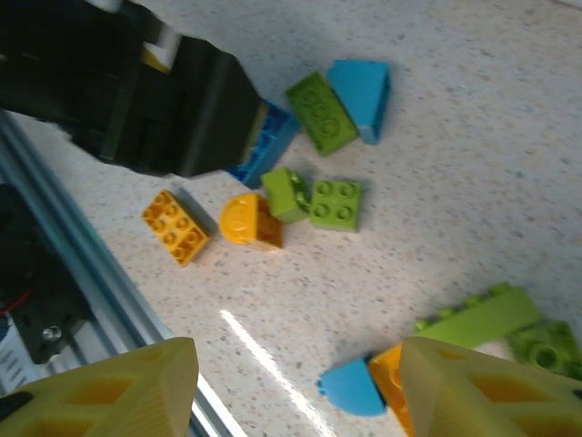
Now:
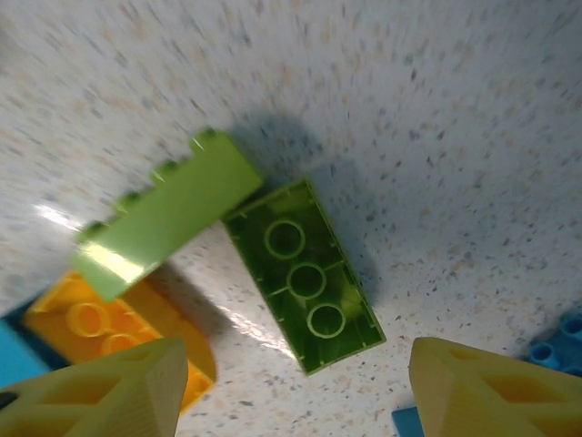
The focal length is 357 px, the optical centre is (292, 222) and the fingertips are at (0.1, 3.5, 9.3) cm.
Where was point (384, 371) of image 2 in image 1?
out of view
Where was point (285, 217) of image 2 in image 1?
[548, 344]
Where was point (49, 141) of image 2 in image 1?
[388, 269]
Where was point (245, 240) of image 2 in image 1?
[518, 351]
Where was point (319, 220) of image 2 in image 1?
[571, 352]
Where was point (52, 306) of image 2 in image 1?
[381, 362]
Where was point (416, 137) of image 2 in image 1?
out of view
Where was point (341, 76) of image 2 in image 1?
out of view
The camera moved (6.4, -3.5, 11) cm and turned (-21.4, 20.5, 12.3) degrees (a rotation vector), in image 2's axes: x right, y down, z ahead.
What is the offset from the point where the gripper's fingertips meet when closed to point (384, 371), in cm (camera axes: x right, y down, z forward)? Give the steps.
Same point in image 1: out of view, so can't triangulate
Depth ≈ 15.1 cm
Right of the camera = (x − centre x) × depth ÷ focal length = (384 − 292) × 15.1 ÷ 357 = 3.9 cm
Down from the camera = (y − centre y) × depth ÷ focal length = (371 − 222) × 15.1 ÷ 357 = 6.3 cm
Offset = (right, down, depth) − fingertips = (3.9, 6.3, 15.1) − (0.1, 3.5, 9.3) = (3.8, 2.8, 5.8) cm
Between the fingers? no
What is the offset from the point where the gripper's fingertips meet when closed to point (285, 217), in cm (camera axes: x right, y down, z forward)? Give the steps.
Same point in image 1: (548, 344)
Lens distortion: small
Without the rotation = (548, 344) rotated by (21.4, -20.5, -12.3) degrees = (387, 164)
Shift in x = 387 − 285 = 102 px
Pixels from centre = 387 − 292 = 95 px
Depth = (focal length × move right − pixels from centre × move ahead) ÷ shift = (357 × 6.4 − 95 × 11) ÷ 102 = (2284.8 − 1045) ÷ 102 = 1239.8 ÷ 102 = 12.2 cm
Right of the camera = (x − centre x) × depth ÷ focal length = (285 − 292) × 12.2 ÷ 357 = -0.2 cm
Down from the camera = (y − centre y) × depth ÷ focal length = (217 − 222) × 12.2 ÷ 357 = -0.2 cm
Offset = (right, down, depth) − fingertips = (-0.2, -0.2, 12.2) − (0.1, 3.5, 9.3) = (-0.3, -3.7, 2.9) cm
Between the fingers? no
